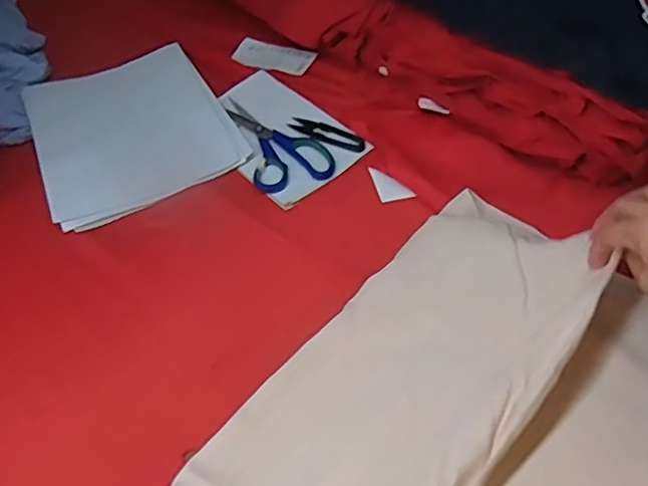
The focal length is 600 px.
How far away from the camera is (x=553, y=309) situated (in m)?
0.477

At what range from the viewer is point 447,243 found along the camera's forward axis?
0.546 metres

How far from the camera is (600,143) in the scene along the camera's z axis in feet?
1.890

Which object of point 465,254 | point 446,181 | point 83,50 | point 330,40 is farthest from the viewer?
point 83,50

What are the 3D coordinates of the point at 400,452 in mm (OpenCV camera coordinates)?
(56, 154, 440)

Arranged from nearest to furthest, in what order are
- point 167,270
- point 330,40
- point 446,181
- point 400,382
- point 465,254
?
point 400,382, point 465,254, point 167,270, point 446,181, point 330,40

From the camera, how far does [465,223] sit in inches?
21.78

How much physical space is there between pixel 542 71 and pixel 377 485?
425mm

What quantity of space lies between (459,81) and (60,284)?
18.68 inches

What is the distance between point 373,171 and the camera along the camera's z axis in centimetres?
64.8

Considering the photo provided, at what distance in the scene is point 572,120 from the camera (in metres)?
0.586

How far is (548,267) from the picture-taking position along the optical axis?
50.2 cm

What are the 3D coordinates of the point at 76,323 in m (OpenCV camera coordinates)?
(-0.234, 0.076, 0.567)

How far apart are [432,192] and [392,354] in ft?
0.638

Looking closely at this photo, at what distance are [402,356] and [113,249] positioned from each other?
312mm

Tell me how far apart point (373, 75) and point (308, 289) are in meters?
0.312

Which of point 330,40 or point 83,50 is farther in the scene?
point 83,50

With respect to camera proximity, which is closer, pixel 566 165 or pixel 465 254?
pixel 465 254

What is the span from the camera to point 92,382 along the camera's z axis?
0.538m

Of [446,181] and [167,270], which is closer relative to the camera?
[167,270]

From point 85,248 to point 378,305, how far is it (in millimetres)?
306

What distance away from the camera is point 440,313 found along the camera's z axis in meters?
0.511

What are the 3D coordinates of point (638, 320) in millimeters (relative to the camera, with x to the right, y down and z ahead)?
(263, 65, 501)
